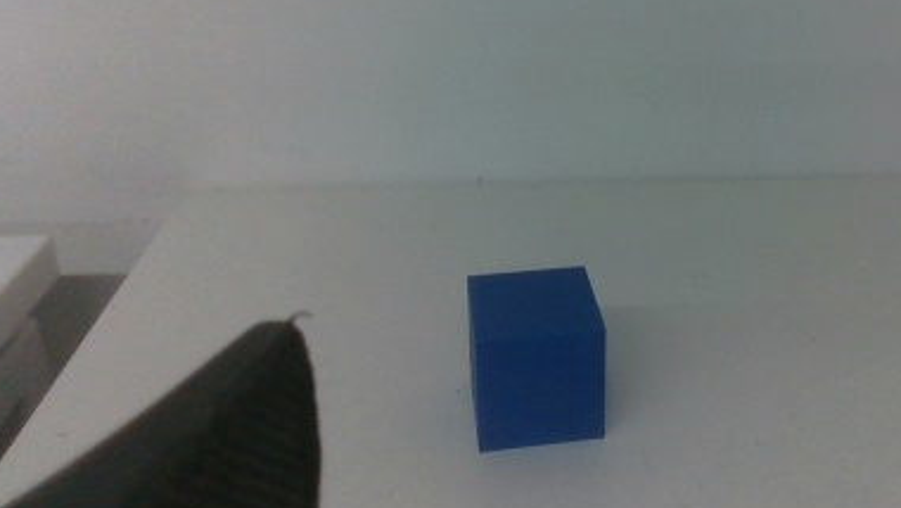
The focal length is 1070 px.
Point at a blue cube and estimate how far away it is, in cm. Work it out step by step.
Position in the image: (537, 316)
Edge pixels: (530, 270), (545, 443)
Size in pixels = √((545 - 530)² + (443 - 270)²) = 174 px
Real size ≈ 6.8 cm
Distance = focal length × real size / size in pixels = 1070 × 6.8 / 174 = 41.8 cm
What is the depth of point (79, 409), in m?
0.449
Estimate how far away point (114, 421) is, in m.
0.443
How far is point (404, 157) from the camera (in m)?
0.646
